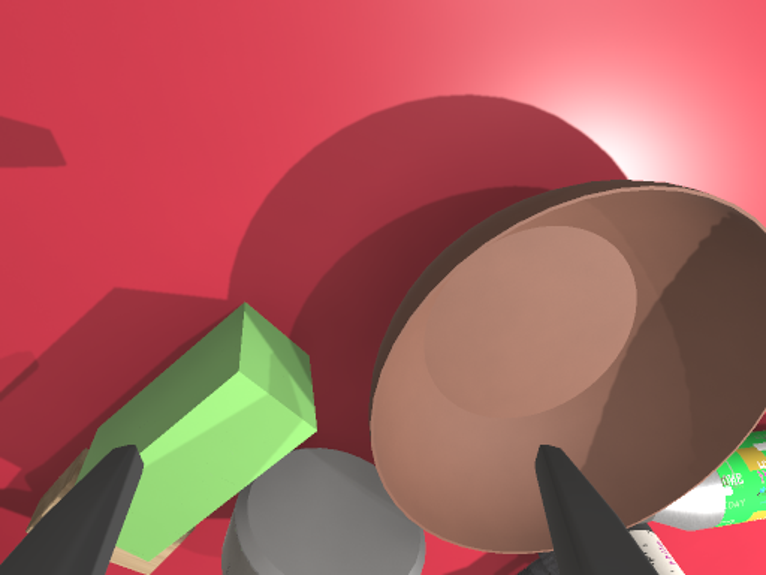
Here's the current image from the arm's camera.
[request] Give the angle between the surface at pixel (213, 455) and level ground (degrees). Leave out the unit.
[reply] 0
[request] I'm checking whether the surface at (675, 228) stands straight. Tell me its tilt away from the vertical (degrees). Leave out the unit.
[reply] 38
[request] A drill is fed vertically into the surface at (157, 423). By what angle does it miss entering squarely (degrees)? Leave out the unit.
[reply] 90
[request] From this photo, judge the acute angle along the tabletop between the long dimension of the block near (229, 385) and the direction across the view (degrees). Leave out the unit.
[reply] 39
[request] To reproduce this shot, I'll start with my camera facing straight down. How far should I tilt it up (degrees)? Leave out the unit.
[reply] 29
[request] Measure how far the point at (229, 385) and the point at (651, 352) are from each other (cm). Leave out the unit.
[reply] 20.2
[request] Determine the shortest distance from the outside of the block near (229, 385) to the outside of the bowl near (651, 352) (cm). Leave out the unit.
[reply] 2.0
